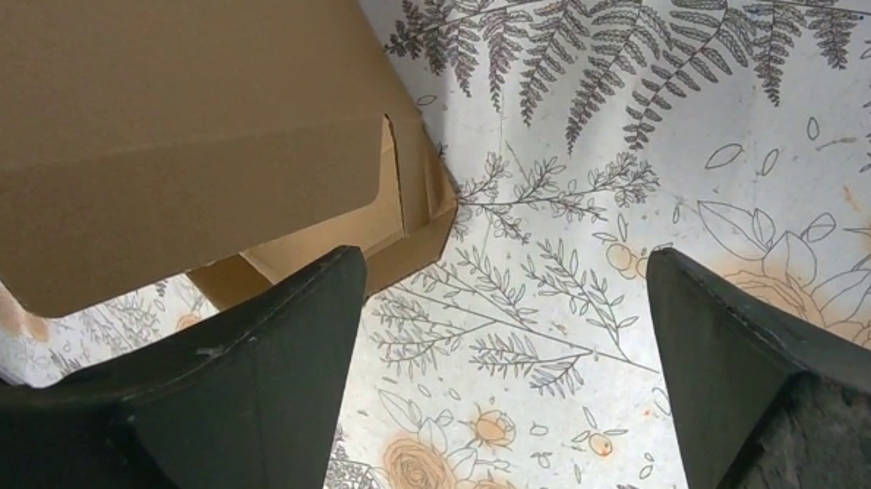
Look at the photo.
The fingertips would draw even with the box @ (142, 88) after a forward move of 0.027 m.
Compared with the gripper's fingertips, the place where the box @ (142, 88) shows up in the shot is higher.
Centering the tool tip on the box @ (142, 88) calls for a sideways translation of 0.083 m to the left.
